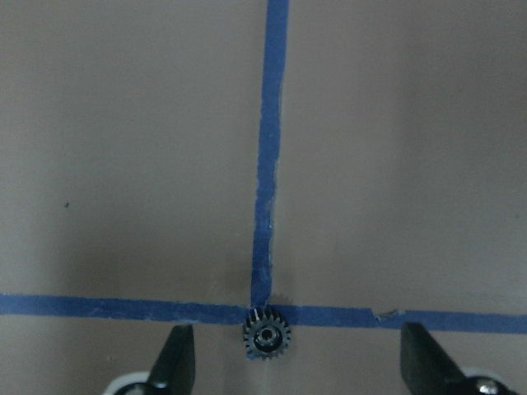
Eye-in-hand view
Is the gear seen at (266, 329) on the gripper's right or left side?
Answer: left
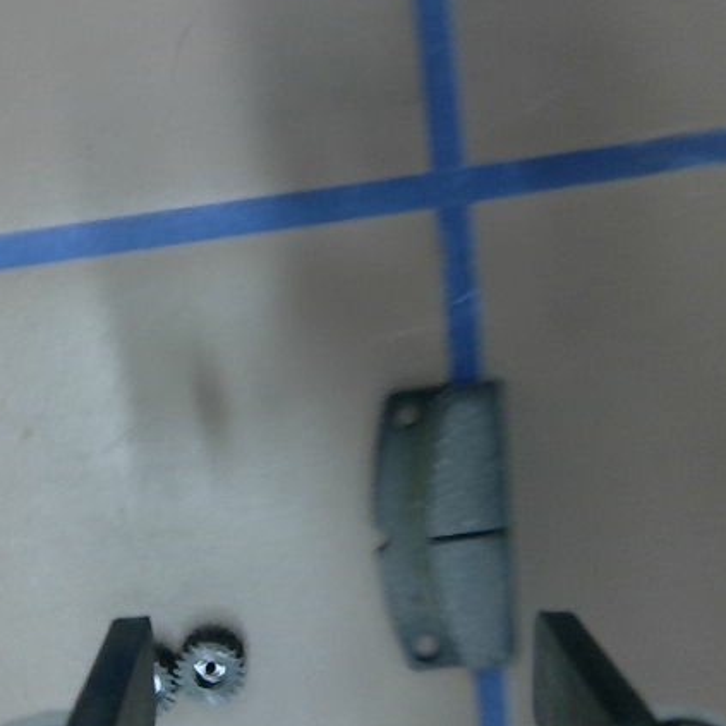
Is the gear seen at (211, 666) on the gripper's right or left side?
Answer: left
